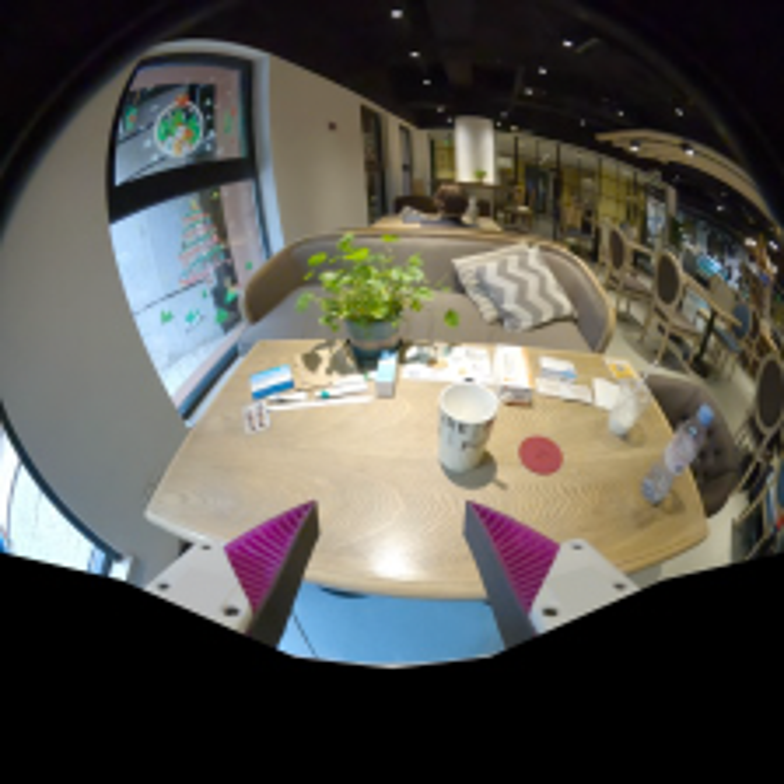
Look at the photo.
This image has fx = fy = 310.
[request] What does the metal cup seen at [467, 428] measure across? Round it.
[reply] About 8 cm.
[request] Can you measure the wooden table seen at [351, 519] to the metal cup seen at [467, 428]? Round it.
[reply] About 22 cm.
[request] Length of the metal cup seen at [467, 428]? Round it.
[reply] About 15 cm.
[request] Work out how far the cushioned seat seen at [474, 330] is from the potted plant seen at [379, 295]. Round it.
[reply] About 77 cm.
